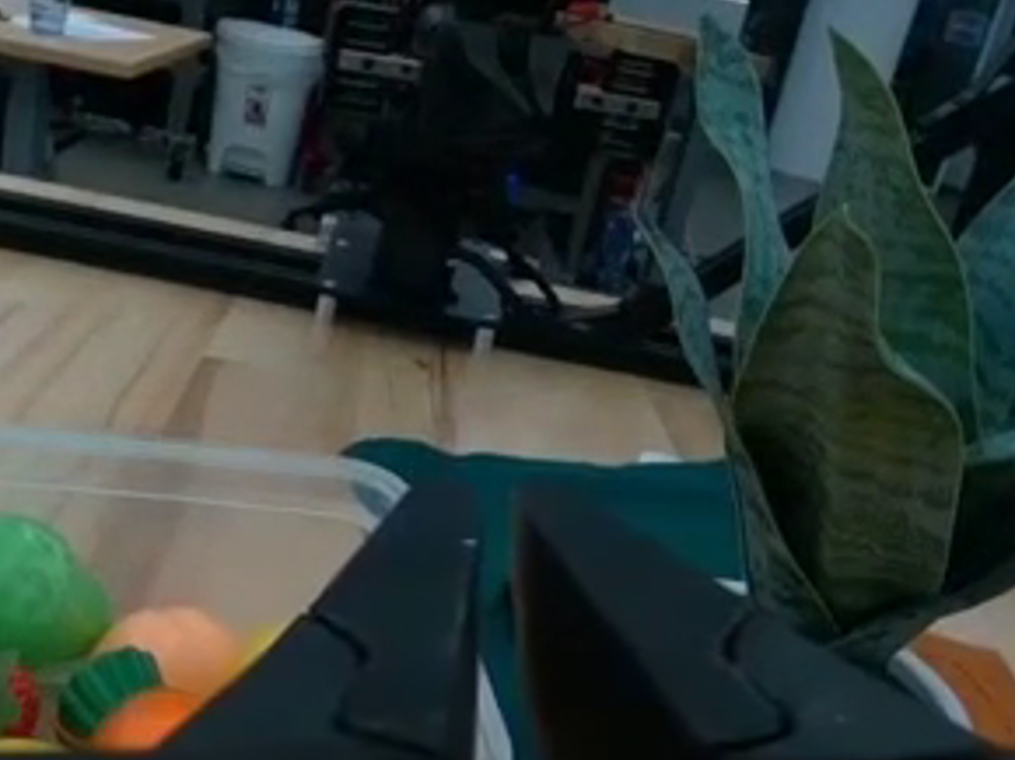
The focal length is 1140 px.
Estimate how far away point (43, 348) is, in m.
0.613
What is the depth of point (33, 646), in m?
0.331
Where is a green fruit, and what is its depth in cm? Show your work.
Pixel: (15, 597)
Endpoints: (15, 516), (15, 653)
Size in pixels = 653 − 516 = 137 px
True size ≈ 4.4 cm
Depth = focal length × true size / size in pixels = 1140 × 4.4 / 137 = 36.6 cm
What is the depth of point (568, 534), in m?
0.091
